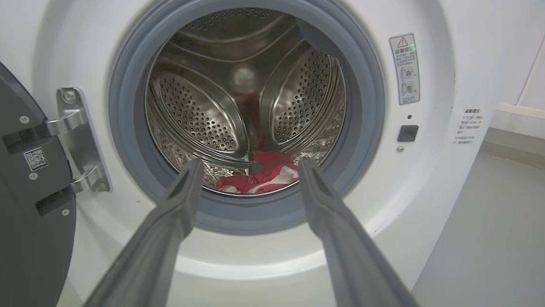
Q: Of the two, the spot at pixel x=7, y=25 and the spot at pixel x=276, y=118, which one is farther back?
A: It's the spot at pixel x=276, y=118.
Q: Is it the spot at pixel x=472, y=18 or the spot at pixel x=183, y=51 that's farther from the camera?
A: The spot at pixel x=183, y=51, by depth.
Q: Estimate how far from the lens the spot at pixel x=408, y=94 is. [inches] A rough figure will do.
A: Roughly 12 inches from the viewpoint.
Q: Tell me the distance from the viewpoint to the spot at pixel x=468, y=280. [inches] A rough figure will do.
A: 26 inches or so.
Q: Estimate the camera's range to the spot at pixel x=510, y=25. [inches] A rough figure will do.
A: I'd say 10 inches.
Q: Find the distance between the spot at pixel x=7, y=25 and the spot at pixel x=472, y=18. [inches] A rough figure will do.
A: Somewhere around 18 inches.
